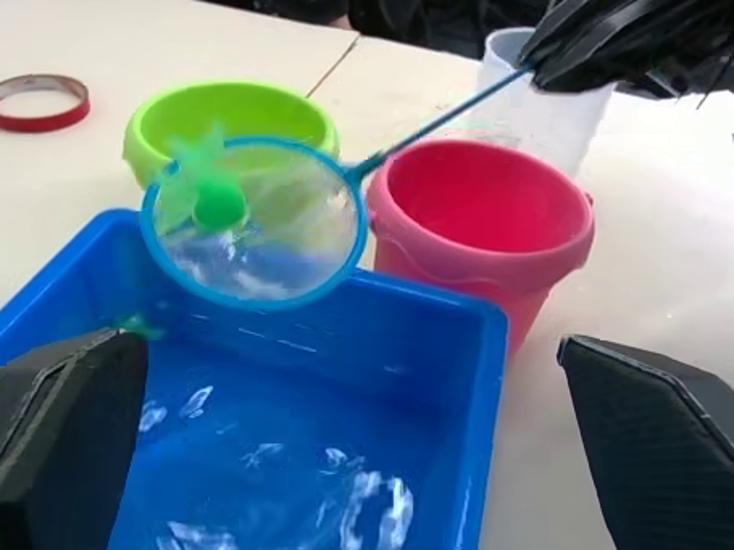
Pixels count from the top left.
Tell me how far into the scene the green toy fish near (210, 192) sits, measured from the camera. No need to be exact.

23cm

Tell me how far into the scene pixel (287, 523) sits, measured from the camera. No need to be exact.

26cm

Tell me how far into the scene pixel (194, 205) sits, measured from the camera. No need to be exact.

23cm

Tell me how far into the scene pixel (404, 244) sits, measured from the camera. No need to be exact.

29cm

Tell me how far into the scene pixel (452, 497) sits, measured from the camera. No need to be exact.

21cm

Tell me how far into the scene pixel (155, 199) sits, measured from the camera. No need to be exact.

22cm

